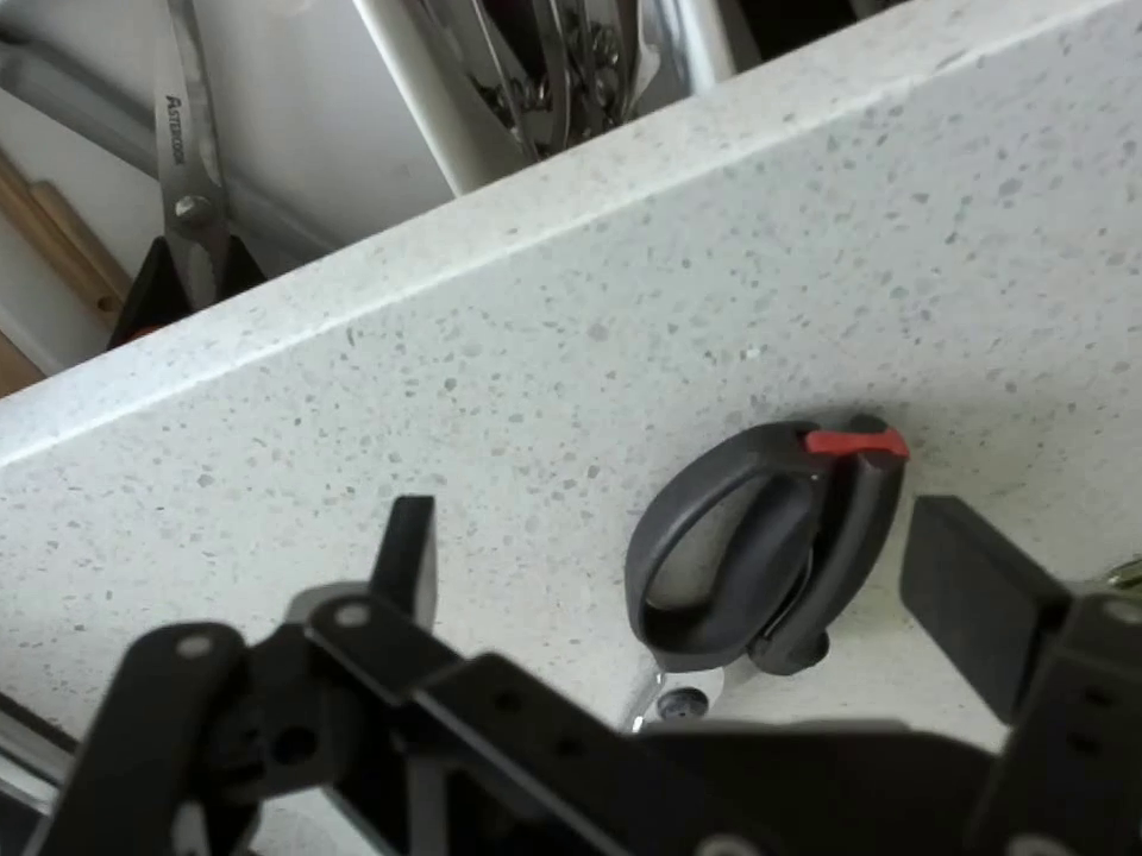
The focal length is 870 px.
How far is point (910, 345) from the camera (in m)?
0.231
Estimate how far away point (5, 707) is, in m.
0.319
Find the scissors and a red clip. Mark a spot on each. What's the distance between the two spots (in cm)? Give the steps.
Scissors: pixel (201, 269), depth ~ 33.9 cm
Red clip: pixel (841, 444), depth ~ 23.6 cm
Gap across the image ~ 21.8 cm
Depth gap = 33.9 - 23.6 = 10.3 cm
Total distance = sqrt(gap across the image**2 + depth gap**2) = sqrt(21.8**2 + 10.3**2) = 24.1 cm
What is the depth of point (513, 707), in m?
0.090
